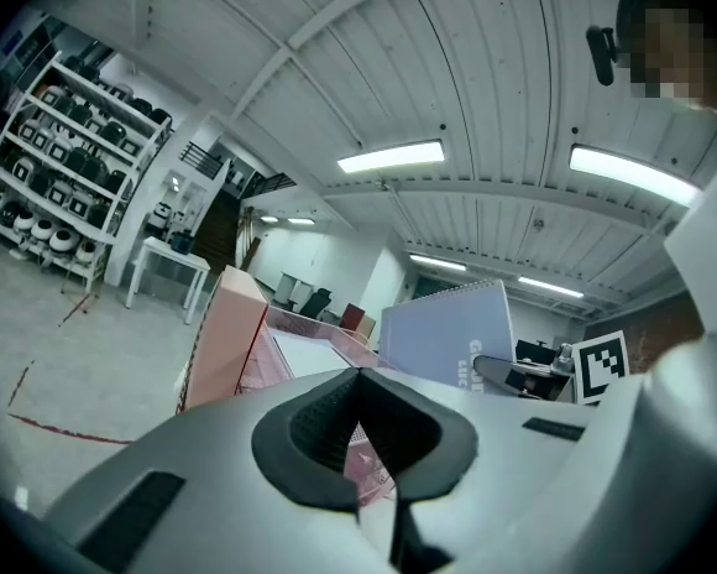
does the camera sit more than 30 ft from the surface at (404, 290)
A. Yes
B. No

B

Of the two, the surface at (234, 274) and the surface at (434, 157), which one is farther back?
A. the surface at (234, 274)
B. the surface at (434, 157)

B

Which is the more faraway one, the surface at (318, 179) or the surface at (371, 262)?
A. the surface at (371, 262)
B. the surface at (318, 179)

A

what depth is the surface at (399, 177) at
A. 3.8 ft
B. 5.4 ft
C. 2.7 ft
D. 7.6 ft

D

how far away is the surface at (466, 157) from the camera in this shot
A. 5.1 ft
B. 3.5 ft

A

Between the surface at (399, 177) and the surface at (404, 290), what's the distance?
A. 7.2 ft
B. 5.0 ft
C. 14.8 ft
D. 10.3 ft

D

